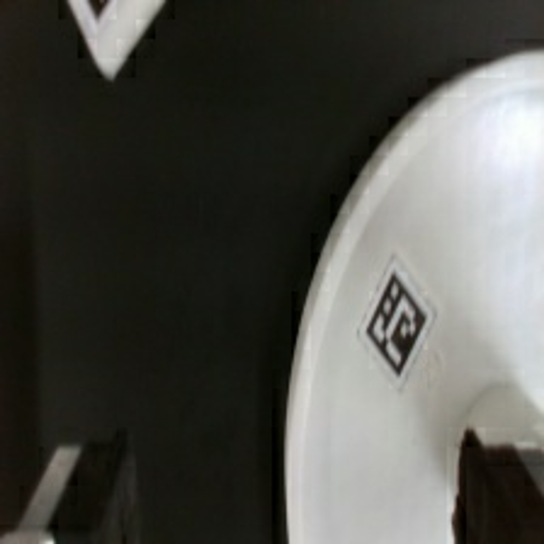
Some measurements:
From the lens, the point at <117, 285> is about 176 millimeters away.
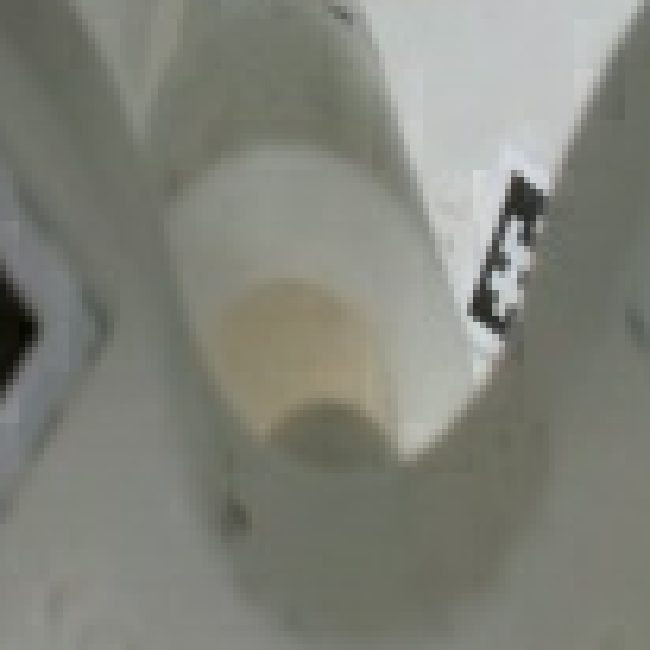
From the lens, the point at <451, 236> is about 210 millimeters away.
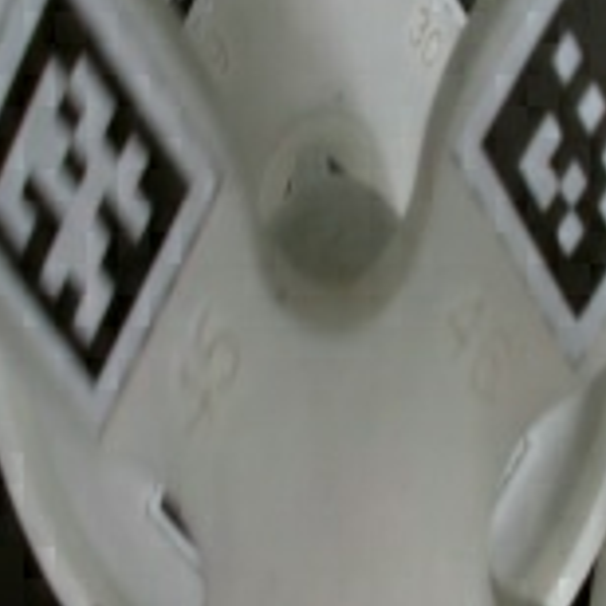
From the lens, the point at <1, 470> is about 208 millimeters away.
